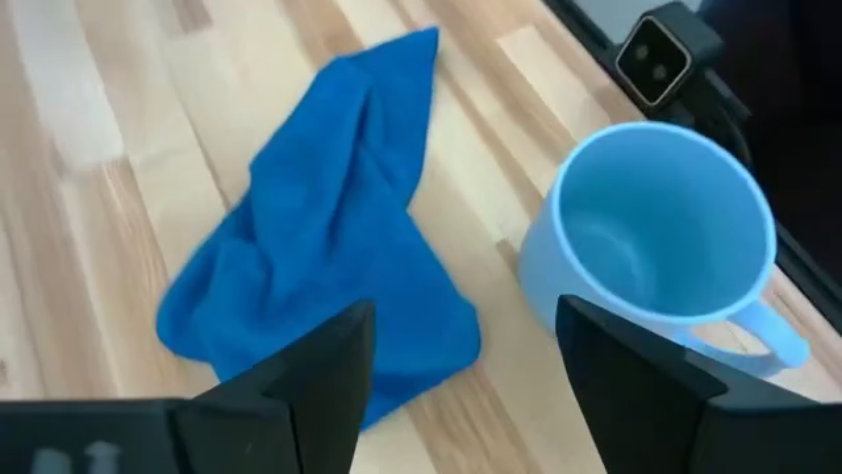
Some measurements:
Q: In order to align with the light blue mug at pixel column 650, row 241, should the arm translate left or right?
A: Right.
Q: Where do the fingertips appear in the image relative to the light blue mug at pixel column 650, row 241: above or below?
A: Below.
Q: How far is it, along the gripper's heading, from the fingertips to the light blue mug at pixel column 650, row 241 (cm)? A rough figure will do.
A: About 12 cm.
